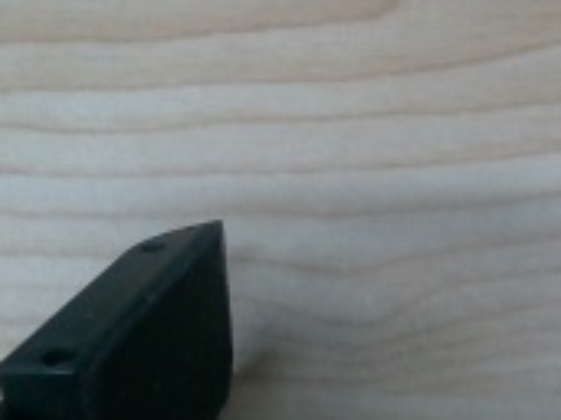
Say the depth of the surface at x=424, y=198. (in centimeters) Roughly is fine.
12 cm

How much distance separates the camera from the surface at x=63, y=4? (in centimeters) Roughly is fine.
15 cm

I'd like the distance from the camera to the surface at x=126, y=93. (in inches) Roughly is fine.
5 in

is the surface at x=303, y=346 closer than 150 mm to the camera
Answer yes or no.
yes

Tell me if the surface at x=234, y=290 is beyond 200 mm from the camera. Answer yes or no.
no

